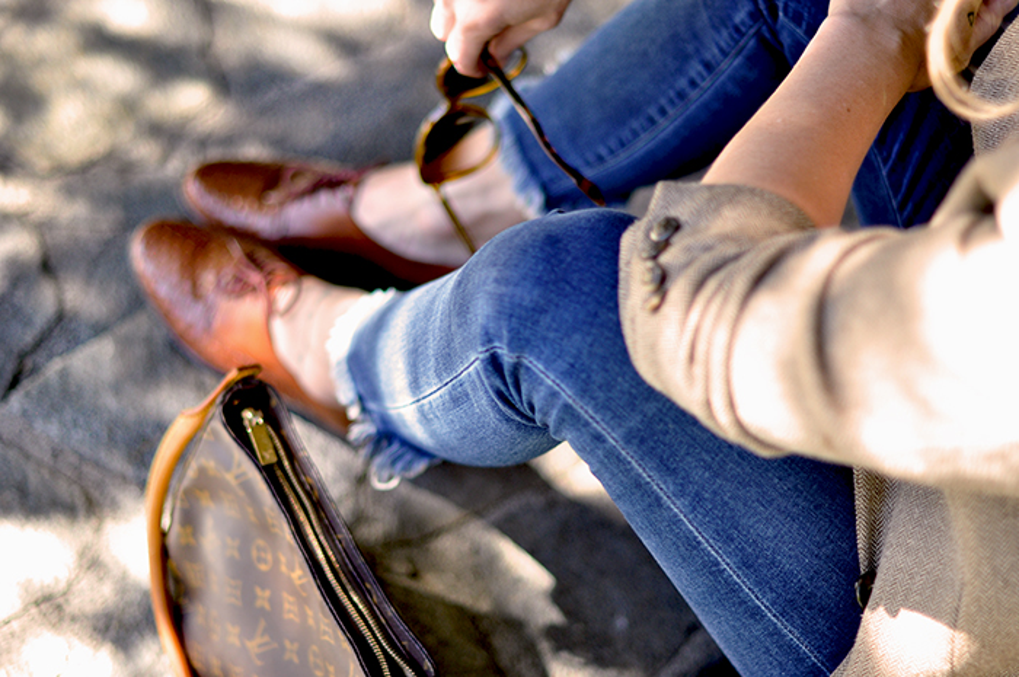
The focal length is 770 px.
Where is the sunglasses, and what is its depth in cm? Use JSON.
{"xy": [470, 118], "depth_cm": 53.6}
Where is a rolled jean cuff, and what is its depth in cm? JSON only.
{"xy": [363, 425], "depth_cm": 51.9}
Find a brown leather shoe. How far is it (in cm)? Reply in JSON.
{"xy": [294, 208], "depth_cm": 62.8}
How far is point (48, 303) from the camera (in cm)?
62.2
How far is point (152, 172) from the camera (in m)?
0.671
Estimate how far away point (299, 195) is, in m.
0.629
